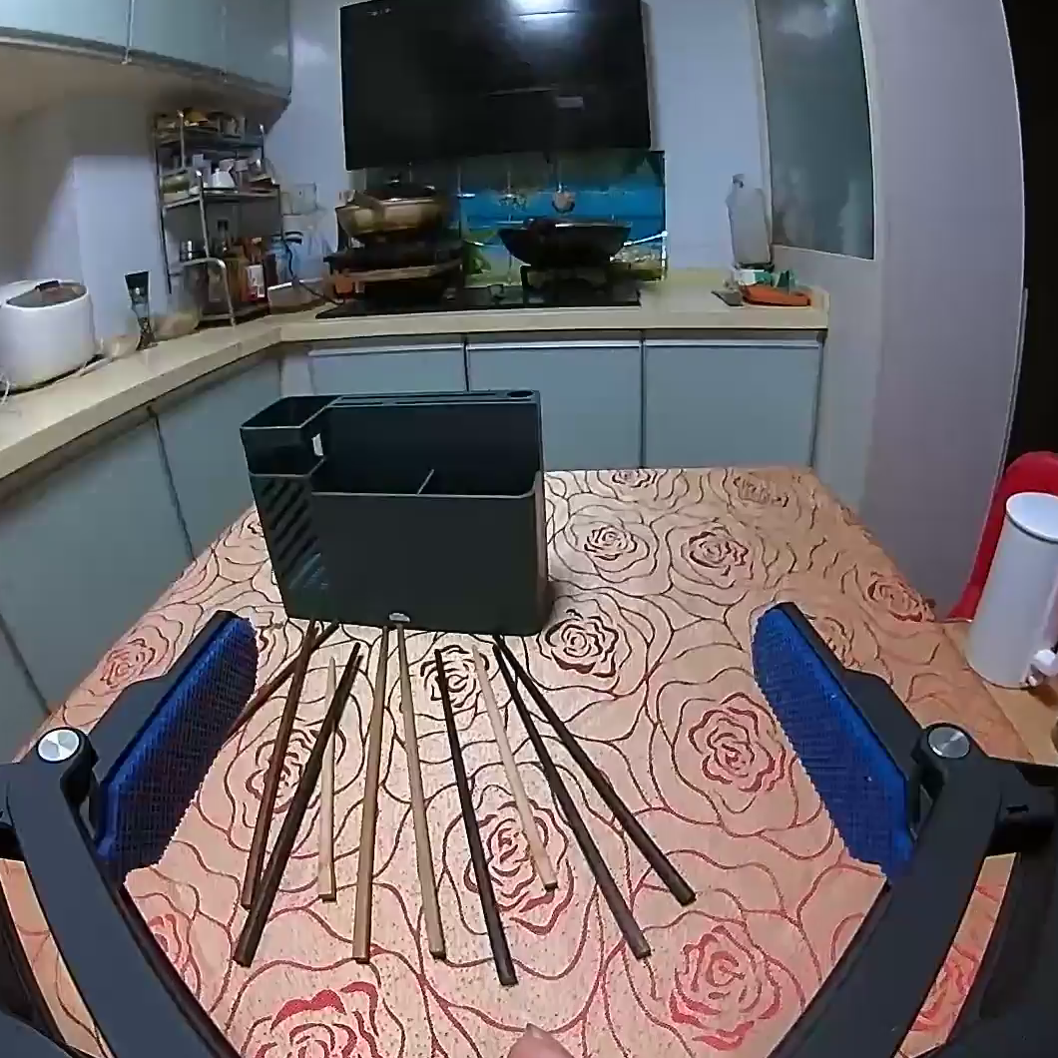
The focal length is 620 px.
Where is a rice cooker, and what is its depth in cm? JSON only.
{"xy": [31, 328], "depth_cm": 90.7}
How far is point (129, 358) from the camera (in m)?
1.125
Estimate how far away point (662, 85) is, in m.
1.478
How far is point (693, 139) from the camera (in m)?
1.521
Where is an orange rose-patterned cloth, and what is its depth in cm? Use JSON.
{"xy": [669, 567], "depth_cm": 50.3}
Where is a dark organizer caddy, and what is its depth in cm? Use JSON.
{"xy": [397, 504], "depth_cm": 40.6}
